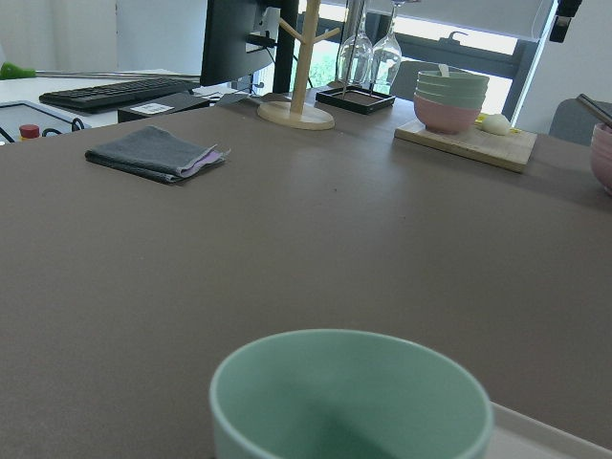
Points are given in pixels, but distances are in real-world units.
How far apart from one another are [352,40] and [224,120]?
1.416 ft

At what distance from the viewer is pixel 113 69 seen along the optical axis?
2.014 metres

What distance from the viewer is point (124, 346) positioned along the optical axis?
0.893 feet

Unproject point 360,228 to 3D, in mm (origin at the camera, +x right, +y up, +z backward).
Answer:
(57, 4, -472)

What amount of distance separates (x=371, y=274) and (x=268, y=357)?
0.239 m

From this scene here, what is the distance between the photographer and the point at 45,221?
38.5cm

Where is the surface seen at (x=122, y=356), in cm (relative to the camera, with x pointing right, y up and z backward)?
(-10.9, -7.4, -26.5)

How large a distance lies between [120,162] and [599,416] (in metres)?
0.498

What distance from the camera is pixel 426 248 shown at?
45.5cm

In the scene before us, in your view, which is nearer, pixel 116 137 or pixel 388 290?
pixel 388 290

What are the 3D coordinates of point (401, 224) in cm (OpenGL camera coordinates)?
(10.6, 0.9, -49.8)

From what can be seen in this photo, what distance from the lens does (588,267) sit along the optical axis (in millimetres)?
474

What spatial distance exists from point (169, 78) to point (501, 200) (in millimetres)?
1094

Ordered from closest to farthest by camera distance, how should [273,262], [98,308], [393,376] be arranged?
[393,376] < [98,308] < [273,262]

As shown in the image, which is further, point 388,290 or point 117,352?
point 388,290

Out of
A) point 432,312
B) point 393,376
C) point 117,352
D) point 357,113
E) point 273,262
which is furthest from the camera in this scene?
point 357,113

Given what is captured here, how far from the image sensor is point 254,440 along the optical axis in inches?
6.47

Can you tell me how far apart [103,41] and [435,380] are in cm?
224.3

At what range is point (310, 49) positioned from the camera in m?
0.773

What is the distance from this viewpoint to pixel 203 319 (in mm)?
306

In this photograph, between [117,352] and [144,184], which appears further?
[144,184]

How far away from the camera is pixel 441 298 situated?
376mm

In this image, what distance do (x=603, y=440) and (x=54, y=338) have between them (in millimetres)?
337
